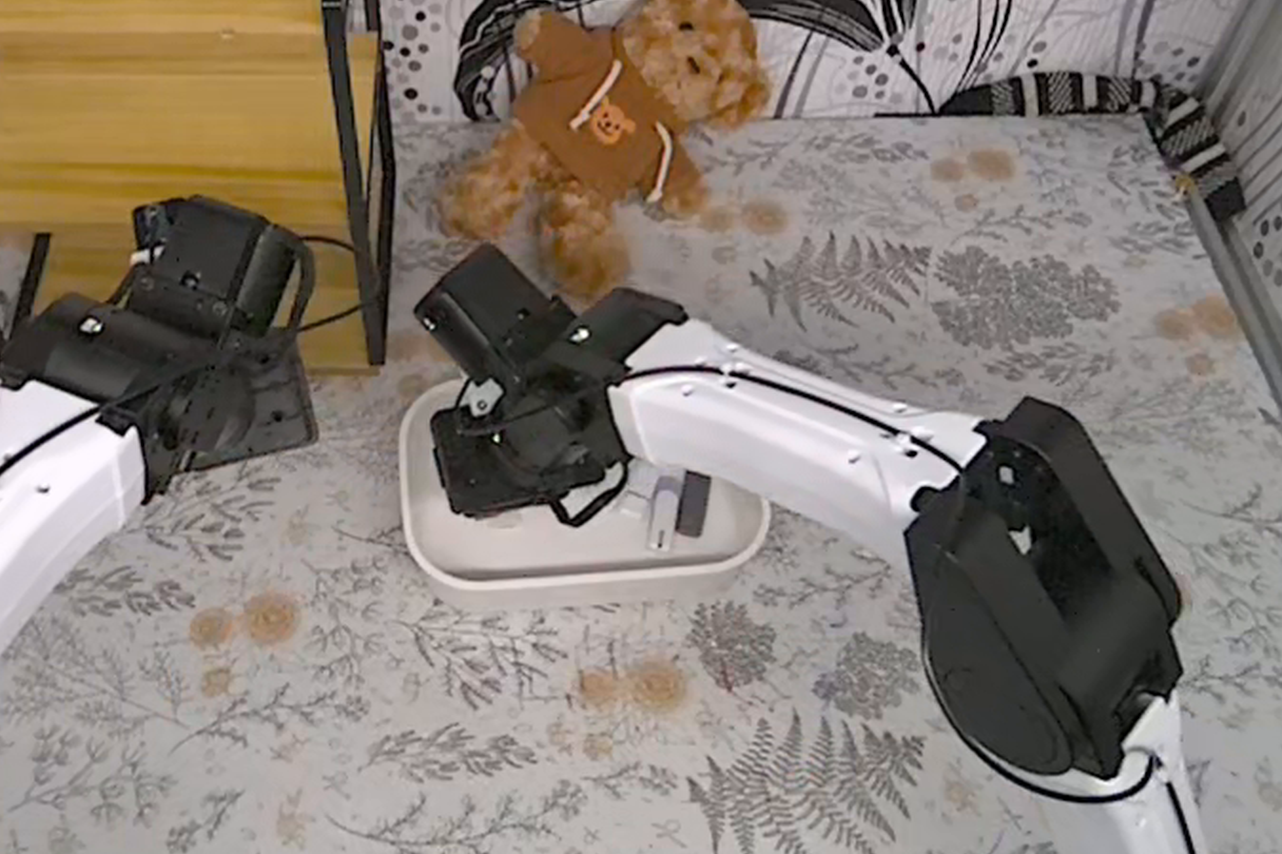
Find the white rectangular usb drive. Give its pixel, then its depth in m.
(681, 746), 0.885 m
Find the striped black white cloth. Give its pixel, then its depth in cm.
(1184, 128), 123.1 cm
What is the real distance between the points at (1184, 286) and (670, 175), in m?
0.42
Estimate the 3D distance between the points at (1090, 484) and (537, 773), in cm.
44.6
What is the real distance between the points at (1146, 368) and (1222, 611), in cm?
20.3
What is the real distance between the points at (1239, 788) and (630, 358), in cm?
51.9
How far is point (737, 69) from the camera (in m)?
1.13
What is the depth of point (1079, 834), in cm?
59.4
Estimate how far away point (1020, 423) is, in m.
0.57
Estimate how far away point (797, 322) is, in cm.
110.2
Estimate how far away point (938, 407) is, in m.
1.05
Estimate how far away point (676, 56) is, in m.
1.10
